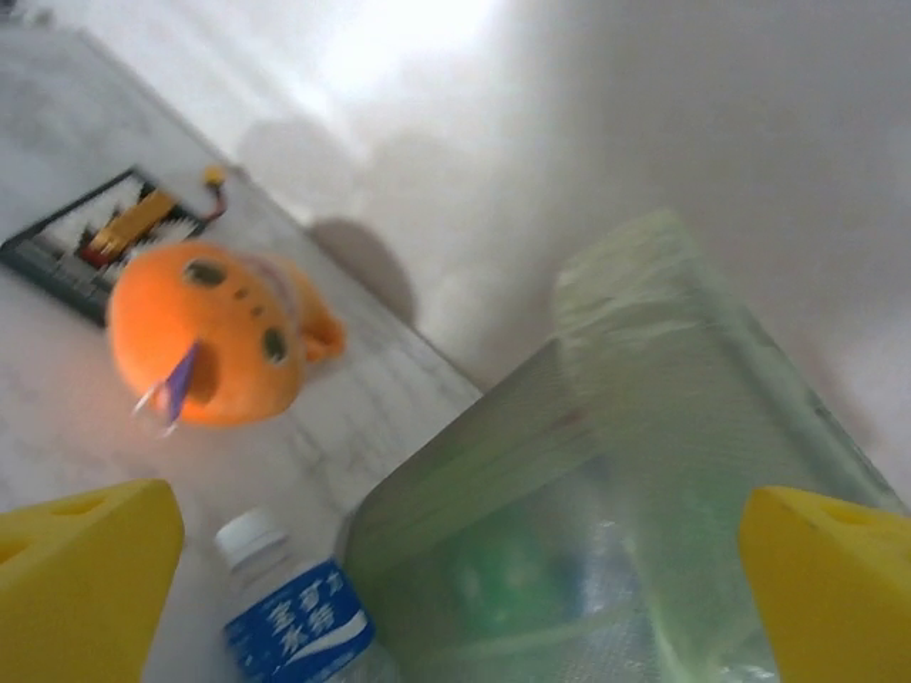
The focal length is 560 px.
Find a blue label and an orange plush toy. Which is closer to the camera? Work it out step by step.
Blue label: pixel (311, 626), depth ~ 25.9 cm
Orange plush toy: pixel (217, 327), depth ~ 29.6 cm
Comparison: 25.9 < 29.6
Closer to the camera: blue label
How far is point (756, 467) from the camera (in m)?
0.19
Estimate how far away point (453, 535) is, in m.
0.29
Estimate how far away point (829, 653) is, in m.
0.07
